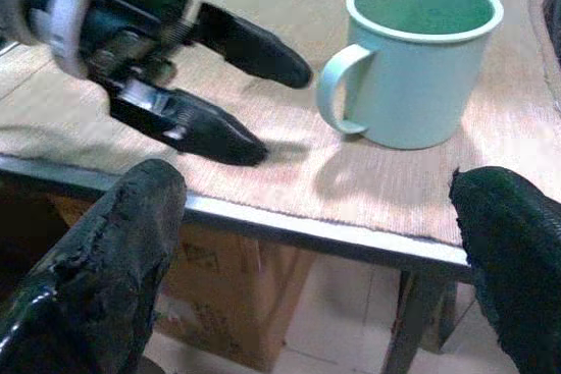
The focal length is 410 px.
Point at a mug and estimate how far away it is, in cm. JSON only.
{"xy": [424, 57], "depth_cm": 21.3}
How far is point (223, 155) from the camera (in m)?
0.18
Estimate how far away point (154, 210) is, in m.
0.08
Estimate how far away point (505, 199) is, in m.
0.08
